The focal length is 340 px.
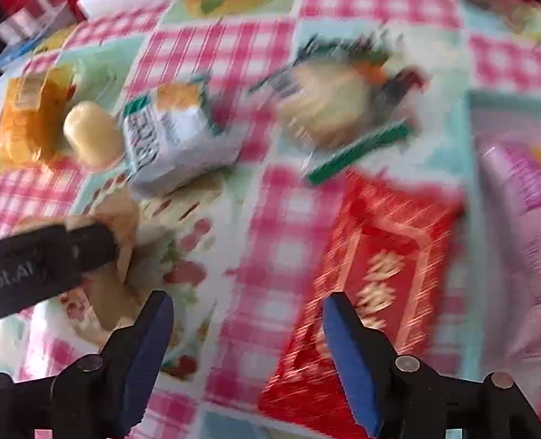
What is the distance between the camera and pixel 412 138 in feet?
0.56

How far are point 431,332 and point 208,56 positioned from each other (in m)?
0.22

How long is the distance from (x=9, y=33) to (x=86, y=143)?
440 millimetres

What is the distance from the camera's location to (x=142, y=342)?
85 mm

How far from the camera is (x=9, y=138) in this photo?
19.0 cm

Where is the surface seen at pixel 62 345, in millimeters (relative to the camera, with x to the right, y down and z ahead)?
(-117, 74, 157)

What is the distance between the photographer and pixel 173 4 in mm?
258

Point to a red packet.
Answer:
[371, 294]

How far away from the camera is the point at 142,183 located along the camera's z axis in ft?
0.55

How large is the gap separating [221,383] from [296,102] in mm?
142

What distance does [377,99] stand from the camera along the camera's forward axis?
0.605 feet

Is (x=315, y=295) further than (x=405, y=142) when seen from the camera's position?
No

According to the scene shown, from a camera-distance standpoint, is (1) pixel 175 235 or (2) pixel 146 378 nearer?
(2) pixel 146 378

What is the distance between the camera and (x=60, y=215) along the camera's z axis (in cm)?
19.8

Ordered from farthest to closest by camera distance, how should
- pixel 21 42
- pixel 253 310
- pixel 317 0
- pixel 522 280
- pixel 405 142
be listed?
pixel 21 42, pixel 317 0, pixel 405 142, pixel 253 310, pixel 522 280

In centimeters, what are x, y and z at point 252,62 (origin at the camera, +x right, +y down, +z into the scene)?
(-1.1, -10.6, 21.2)

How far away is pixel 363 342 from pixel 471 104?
0.438 feet

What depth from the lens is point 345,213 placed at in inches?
5.78
